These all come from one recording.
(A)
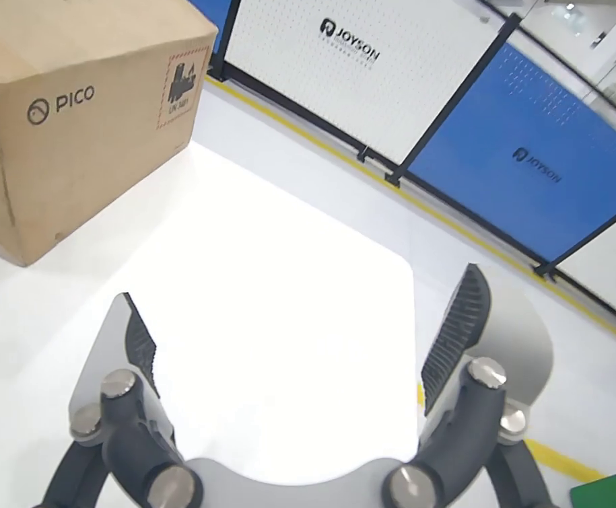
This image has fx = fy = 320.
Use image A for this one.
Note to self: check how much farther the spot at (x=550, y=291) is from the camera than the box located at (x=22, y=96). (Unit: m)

Something like 2.30 m.

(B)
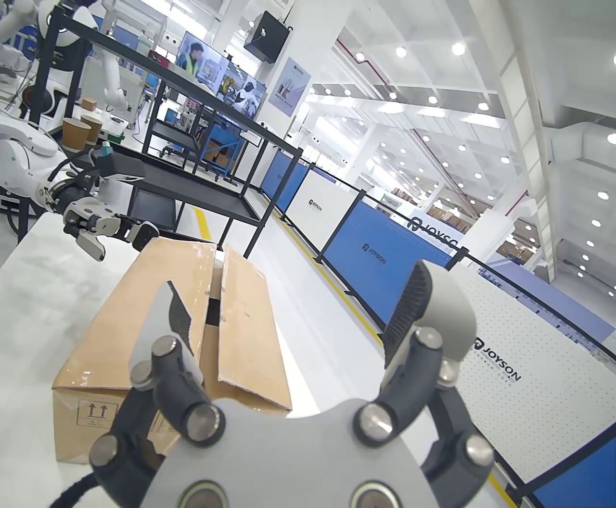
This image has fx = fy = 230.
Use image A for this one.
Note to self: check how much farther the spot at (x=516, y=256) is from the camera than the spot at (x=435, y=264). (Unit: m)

It's 0.67 m farther away.

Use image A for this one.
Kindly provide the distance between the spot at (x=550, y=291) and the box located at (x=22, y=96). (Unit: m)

3.13 m

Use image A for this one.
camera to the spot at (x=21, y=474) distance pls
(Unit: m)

Roughly 0.19 m.

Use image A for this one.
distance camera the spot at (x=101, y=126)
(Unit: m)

Somewhere near 0.28 m.

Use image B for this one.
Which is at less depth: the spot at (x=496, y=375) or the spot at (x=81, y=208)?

That's the spot at (x=81, y=208).

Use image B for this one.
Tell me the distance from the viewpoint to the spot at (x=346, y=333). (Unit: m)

2.13 m, roughly.

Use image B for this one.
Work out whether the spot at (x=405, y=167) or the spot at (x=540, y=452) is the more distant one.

The more distant is the spot at (x=405, y=167).

